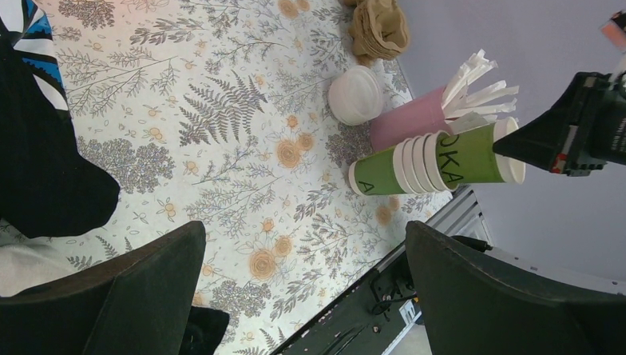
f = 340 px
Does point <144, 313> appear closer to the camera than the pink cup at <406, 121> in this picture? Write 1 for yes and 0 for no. 1
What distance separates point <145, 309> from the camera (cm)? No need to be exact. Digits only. 9
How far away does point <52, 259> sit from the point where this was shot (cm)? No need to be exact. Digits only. 31
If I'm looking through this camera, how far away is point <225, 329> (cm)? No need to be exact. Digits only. 41
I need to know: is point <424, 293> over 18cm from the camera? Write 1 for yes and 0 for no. 0
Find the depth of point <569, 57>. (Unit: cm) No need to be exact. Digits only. 61
